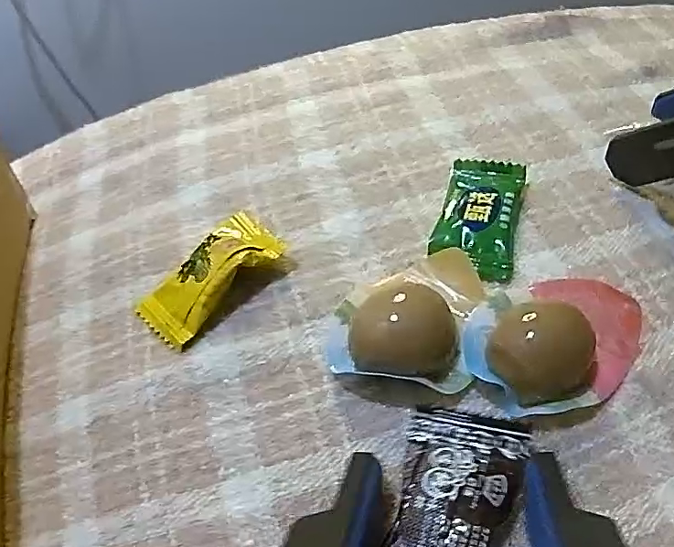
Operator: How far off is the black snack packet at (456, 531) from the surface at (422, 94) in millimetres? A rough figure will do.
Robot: 177 millimeters
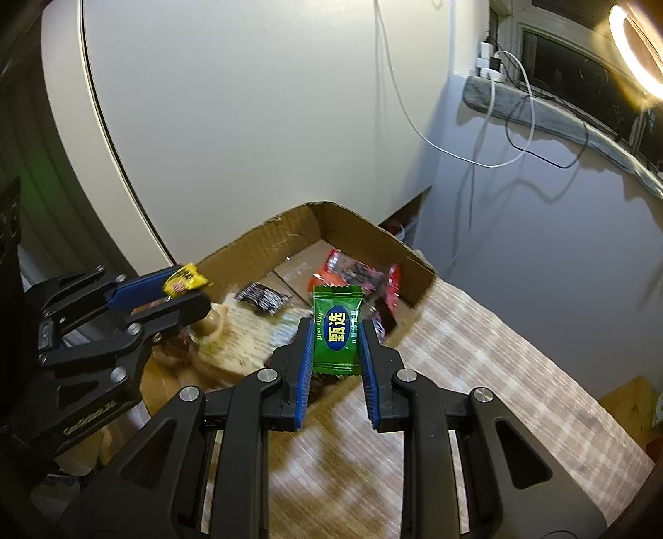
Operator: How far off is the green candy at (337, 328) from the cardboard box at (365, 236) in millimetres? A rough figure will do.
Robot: 162 millimeters
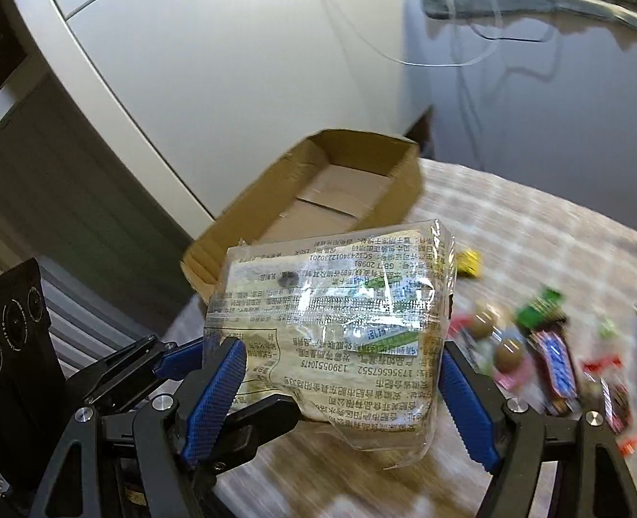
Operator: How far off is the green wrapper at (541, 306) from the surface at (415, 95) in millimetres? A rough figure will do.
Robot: 620 millimeters
